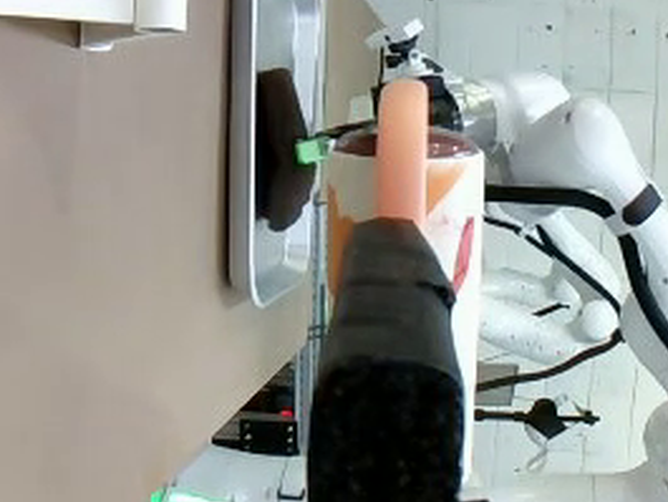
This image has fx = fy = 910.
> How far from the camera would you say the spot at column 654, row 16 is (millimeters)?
I'd estimate 3763 mm.
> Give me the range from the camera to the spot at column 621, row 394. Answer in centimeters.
369.9 cm.
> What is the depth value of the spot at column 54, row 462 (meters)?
0.520 m.
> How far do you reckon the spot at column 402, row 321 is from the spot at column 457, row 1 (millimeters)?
Straight line: 4030 mm.
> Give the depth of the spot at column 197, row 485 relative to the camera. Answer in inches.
About 43.3 in from the camera.
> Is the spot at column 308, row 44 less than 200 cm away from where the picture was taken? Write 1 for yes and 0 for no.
1
